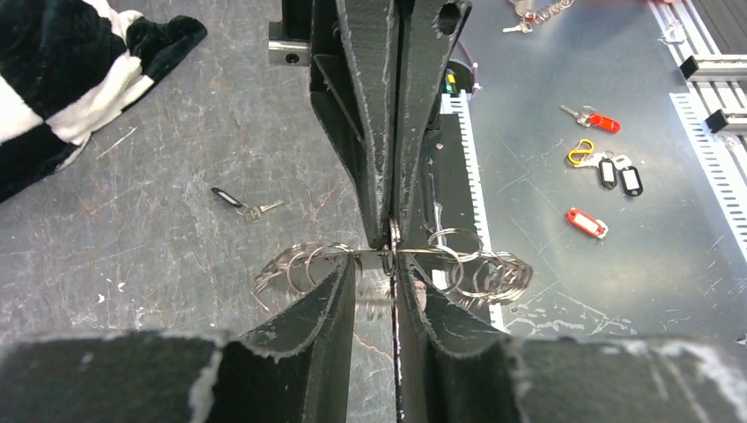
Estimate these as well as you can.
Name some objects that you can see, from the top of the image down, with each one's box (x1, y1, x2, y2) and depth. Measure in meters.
- black and white blanket: [0, 0, 207, 203], 0.474 m
- key with red tag: [560, 105, 621, 134], 0.583 m
- red key tag: [588, 113, 621, 134], 0.577 m
- black key tag: [598, 158, 618, 189], 0.541 m
- black key tag: [620, 167, 643, 197], 0.529 m
- key with black tag: [211, 187, 285, 222], 0.506 m
- key with red tag: [566, 208, 609, 240], 0.503 m

